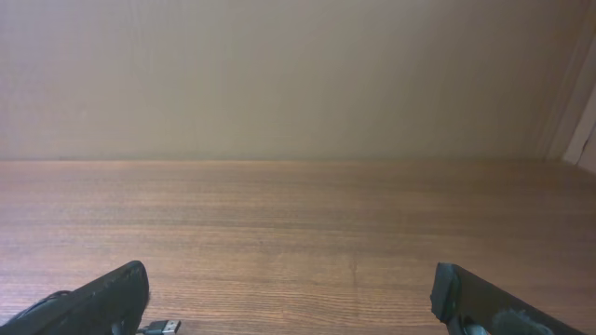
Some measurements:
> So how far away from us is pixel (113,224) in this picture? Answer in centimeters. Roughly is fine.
It's 44 centimeters away.
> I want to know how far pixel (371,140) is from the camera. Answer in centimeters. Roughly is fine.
Roughly 64 centimeters from the viewpoint.
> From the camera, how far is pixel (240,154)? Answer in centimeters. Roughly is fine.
Pixel (240,154) sits about 66 centimeters away.
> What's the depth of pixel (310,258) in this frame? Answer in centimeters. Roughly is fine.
Its depth is about 37 centimeters.
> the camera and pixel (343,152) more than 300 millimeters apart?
yes
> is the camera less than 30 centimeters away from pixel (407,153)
no
